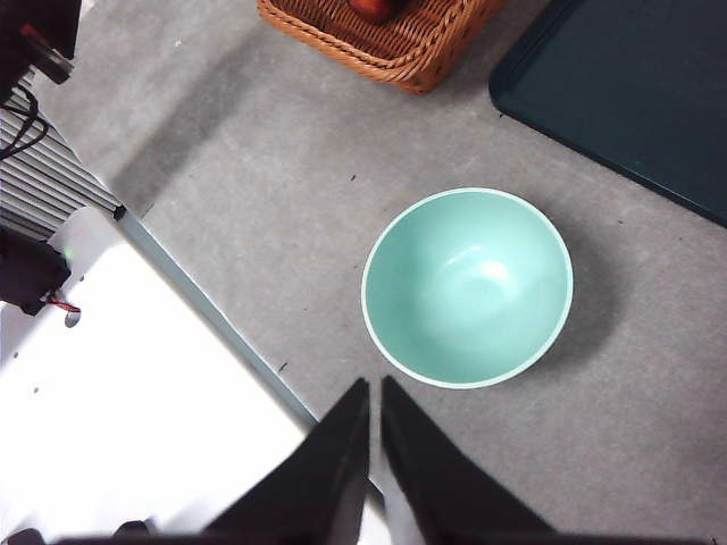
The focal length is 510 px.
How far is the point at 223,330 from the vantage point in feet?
1.35

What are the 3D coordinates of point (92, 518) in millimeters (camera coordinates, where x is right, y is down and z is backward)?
(-213, 189, -391)

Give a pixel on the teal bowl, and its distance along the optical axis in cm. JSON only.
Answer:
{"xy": [468, 286], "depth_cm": 34.1}

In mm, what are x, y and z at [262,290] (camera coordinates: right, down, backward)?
(-87, 15, -406)

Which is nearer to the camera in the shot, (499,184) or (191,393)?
(499,184)

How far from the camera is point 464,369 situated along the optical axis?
299 millimetres

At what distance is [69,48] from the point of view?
1.190 feet

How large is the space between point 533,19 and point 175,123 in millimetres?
345

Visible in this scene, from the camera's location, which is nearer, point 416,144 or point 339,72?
point 416,144

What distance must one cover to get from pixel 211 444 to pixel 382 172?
242mm

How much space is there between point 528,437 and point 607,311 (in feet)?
0.29

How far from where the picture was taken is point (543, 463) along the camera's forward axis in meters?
0.29

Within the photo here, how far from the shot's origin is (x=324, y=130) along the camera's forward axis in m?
0.44

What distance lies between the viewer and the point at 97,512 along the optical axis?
0.39m

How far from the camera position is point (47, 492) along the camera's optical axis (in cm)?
41.6

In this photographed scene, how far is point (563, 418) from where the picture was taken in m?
0.30

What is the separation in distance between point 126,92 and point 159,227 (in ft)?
0.64

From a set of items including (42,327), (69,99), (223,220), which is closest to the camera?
(223,220)
